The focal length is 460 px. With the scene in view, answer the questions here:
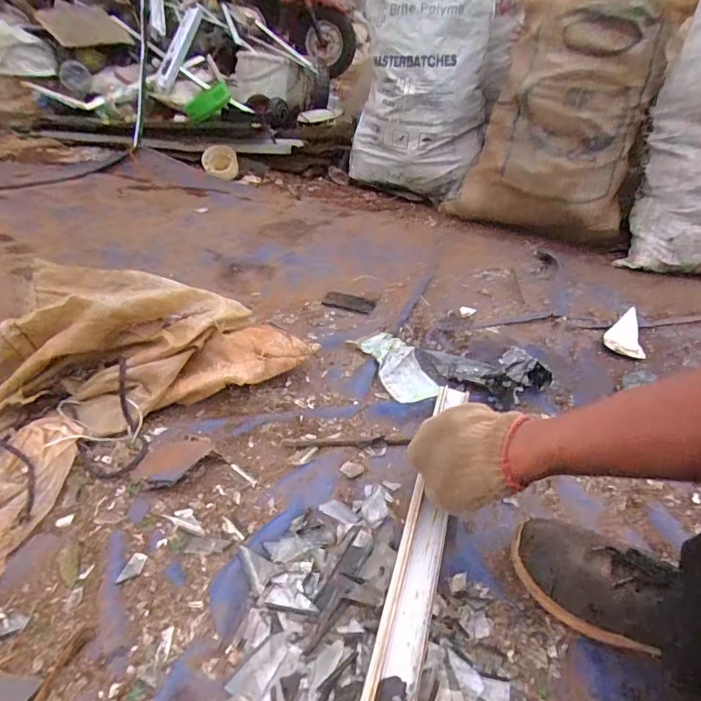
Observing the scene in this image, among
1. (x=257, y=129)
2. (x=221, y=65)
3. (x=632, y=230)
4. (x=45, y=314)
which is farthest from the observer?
(x=221, y=65)

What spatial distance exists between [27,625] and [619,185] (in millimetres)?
1378

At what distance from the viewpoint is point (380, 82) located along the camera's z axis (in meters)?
1.268

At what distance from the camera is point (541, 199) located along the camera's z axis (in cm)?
115.1

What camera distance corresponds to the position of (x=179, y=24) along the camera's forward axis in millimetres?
1675

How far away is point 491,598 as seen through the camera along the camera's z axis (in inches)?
17.57

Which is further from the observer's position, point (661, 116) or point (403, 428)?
point (661, 116)

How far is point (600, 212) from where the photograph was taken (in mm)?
1167

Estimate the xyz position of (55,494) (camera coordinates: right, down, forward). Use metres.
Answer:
(-0.313, 0.152, 0.487)

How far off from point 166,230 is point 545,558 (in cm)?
94.0

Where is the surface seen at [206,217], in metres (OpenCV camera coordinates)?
(-0.349, -0.323, 1.114)

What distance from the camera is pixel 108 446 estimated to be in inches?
21.71

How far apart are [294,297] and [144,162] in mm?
783

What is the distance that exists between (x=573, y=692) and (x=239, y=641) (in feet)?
0.953

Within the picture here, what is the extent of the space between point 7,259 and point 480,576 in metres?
0.964

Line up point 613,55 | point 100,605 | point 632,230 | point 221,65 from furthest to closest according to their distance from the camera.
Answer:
point 221,65
point 632,230
point 613,55
point 100,605

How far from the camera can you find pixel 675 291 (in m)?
1.098

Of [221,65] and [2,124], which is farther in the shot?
[221,65]

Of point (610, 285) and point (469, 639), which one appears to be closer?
point (469, 639)

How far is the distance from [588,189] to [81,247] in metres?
1.153

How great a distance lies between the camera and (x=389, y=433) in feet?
2.019

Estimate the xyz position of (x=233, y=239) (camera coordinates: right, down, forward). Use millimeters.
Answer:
(-266, -252, 1036)

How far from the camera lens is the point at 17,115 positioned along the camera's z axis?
1.515 meters
